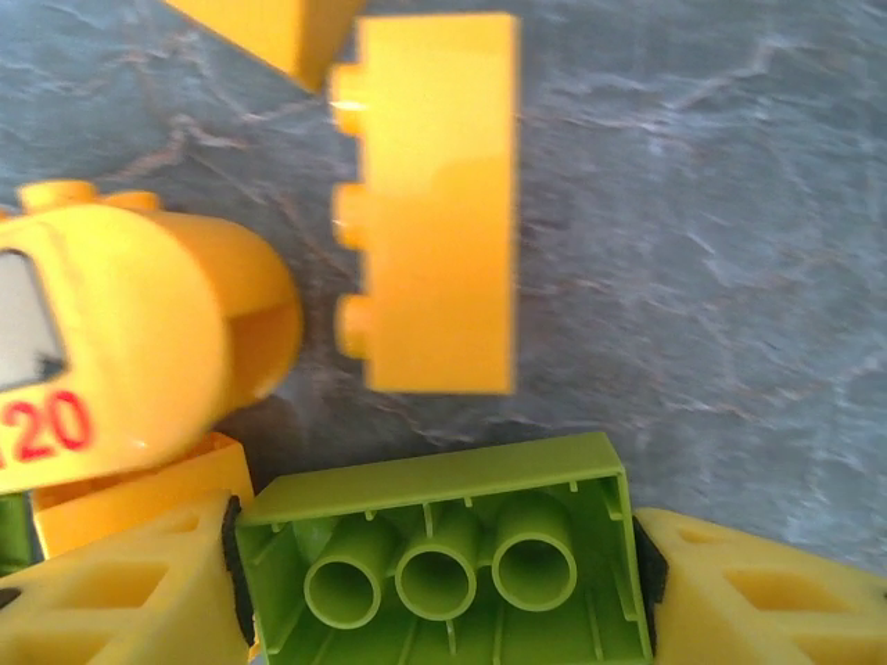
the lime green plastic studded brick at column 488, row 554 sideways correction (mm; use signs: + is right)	6
